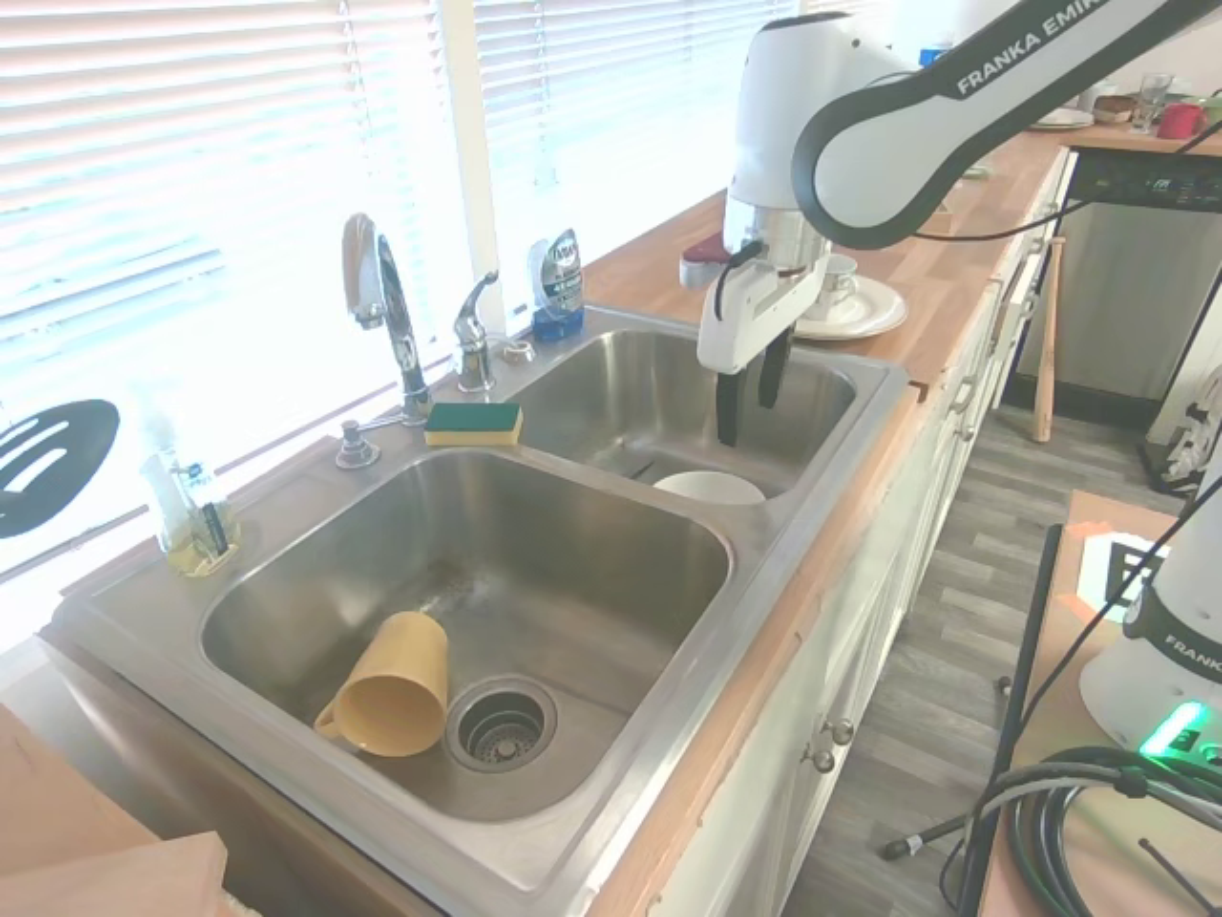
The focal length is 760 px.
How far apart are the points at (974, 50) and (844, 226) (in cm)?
11.8
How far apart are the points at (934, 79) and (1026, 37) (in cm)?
4.9
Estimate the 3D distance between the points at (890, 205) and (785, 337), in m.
0.260
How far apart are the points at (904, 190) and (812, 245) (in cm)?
15.0
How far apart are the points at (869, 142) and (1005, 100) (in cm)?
7.6
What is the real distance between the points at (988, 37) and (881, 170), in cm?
8.7
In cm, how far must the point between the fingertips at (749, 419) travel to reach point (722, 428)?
5.1
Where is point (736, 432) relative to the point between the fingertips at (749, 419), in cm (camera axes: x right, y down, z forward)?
-2.1, 1.5, -4.5
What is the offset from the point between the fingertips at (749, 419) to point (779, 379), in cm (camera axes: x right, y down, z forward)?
3.2, -4.1, 0.6
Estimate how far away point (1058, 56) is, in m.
0.423
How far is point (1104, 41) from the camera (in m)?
0.413
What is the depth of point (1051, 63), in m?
0.425
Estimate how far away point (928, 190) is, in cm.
47.3
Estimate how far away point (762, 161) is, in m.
0.588
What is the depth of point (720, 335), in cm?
61.5
